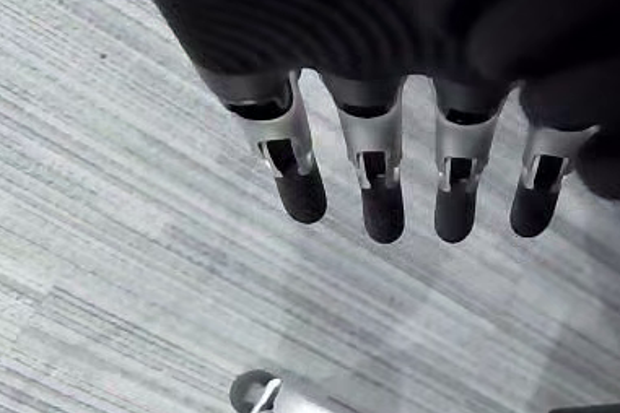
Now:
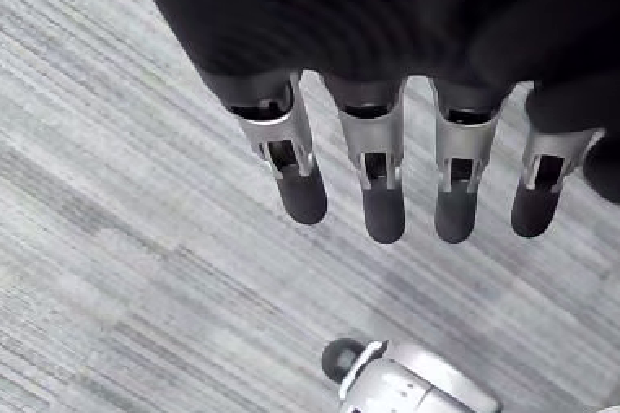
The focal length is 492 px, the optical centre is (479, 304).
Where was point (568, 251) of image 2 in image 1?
[480, 259]
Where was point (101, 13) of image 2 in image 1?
out of view
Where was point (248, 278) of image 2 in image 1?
[138, 317]
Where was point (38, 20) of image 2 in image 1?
out of view
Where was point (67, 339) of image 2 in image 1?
out of view
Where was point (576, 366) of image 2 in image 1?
[499, 372]
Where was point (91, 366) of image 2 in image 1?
out of view
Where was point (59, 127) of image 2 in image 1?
out of view
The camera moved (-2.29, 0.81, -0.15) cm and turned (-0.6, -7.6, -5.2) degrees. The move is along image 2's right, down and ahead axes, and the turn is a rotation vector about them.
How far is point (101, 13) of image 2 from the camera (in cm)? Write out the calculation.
Match in image 1: out of view, so can't triangulate
Estimated depth: about 57.2 cm
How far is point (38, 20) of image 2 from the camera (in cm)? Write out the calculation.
Match in image 1: out of view, so can't triangulate
Estimated depth: about 55.6 cm
